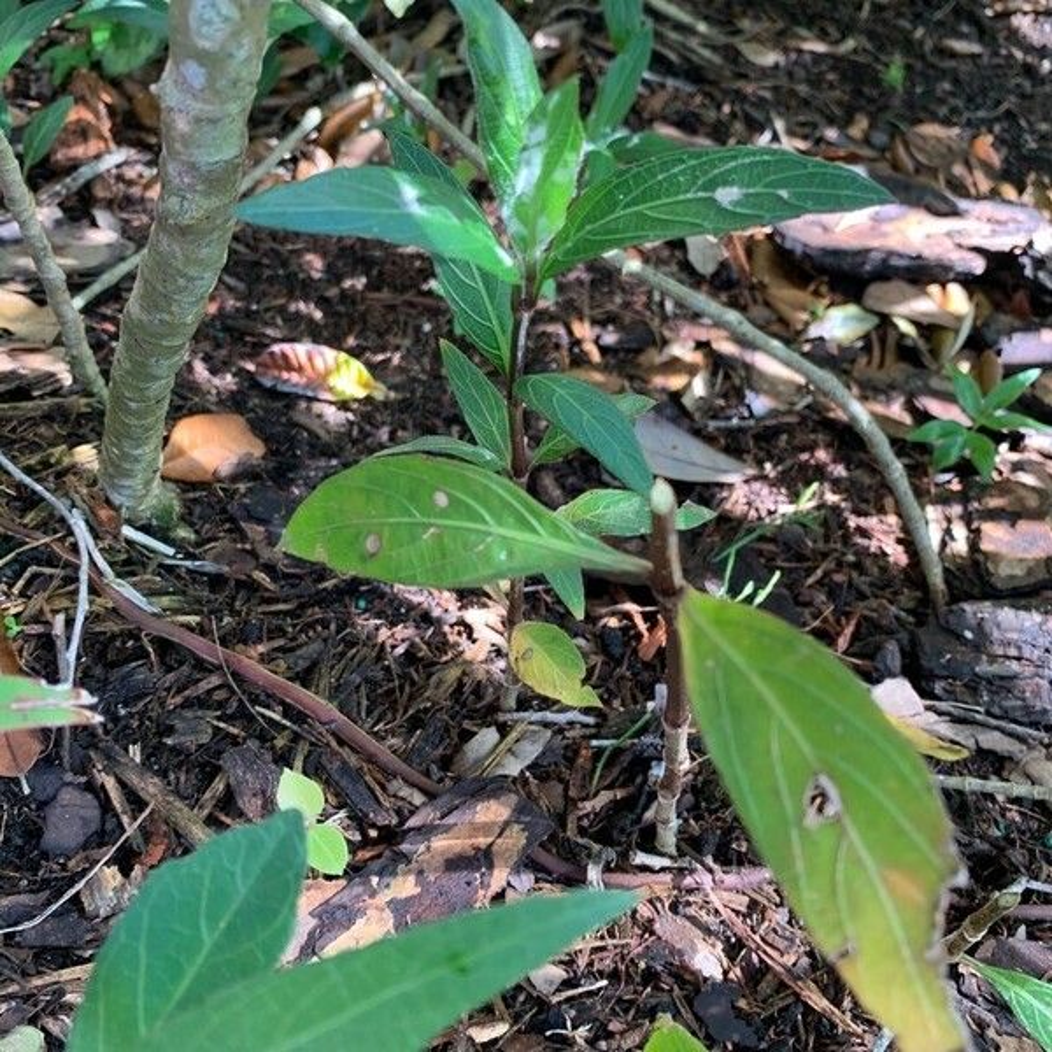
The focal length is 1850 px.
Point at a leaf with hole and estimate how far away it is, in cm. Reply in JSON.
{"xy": [440, 528], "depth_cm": 54.9}
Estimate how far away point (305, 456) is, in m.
0.807
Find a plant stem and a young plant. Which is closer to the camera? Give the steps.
Plant stem: at (672, 665), depth: about 59.0 cm
Young plant: at (980, 419), depth: about 84.9 cm
Depths: 59.0 < 84.9
Closer to the camera: plant stem
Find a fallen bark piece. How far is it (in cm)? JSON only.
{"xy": [423, 872], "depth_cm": 67.1}
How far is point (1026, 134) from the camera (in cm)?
108.7
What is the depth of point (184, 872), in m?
0.520
